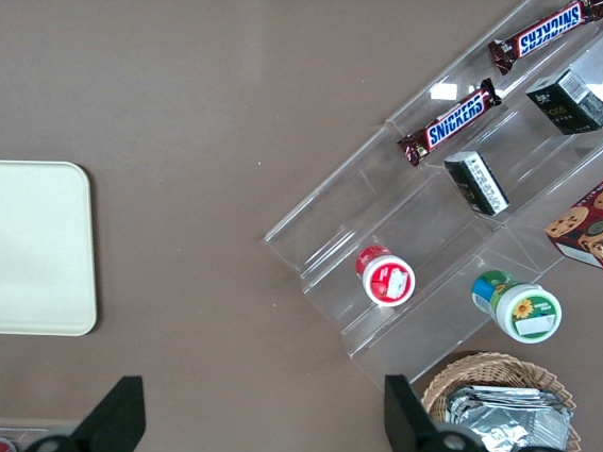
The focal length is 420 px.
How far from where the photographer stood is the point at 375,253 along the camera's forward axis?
43.8cm

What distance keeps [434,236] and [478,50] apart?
9.96 inches

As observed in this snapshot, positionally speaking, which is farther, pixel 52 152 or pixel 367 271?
pixel 52 152

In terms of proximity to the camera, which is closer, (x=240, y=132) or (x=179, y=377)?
(x=240, y=132)

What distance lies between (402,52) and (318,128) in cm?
14.8

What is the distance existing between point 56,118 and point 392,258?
50.3 cm

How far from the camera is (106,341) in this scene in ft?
2.104

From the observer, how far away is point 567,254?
44.1 cm

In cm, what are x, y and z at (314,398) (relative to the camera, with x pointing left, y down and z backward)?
(-2.0, 26.7, -64.9)

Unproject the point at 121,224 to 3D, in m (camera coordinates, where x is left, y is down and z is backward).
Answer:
(0.262, -0.001, -0.612)

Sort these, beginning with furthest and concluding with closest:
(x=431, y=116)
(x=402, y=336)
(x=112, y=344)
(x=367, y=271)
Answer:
(x=112, y=344) → (x=431, y=116) → (x=402, y=336) → (x=367, y=271)

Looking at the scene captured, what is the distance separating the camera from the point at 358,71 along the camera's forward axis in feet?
1.896

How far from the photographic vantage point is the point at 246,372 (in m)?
0.645

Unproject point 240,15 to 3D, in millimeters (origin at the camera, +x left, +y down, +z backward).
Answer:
(81, -280, -568)

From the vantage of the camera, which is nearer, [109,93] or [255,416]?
[109,93]

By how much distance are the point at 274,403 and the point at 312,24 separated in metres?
0.554

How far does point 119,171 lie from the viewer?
60.2 centimetres

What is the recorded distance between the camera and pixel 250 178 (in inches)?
23.66

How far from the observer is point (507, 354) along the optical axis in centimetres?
61.9

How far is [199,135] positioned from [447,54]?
0.353 m

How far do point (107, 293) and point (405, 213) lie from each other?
45.4 centimetres

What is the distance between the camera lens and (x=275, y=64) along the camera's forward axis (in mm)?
576

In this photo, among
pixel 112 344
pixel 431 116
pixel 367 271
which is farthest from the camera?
pixel 112 344
